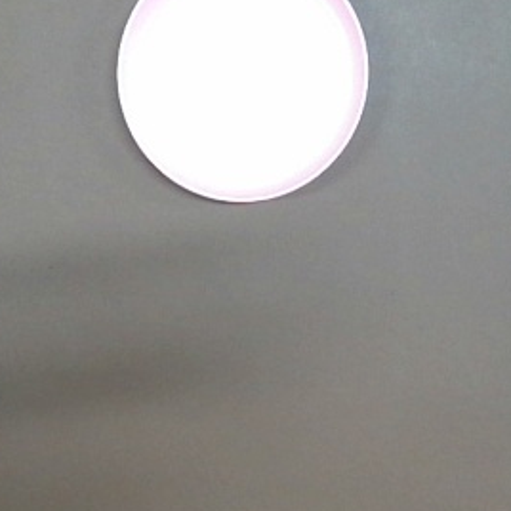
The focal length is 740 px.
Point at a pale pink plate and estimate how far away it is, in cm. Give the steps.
Pixel: (241, 71)
Edges: (117, 73), (368, 73)
Apparent size = 368 - 117 = 251 px
Actual size: about 19.8 cm
Depth = focal length * actual size / apparent size = 740 * 19.8 / 251 = 58.4 cm
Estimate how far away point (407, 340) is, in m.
0.64
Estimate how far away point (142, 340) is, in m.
0.65
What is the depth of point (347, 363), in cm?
65.0
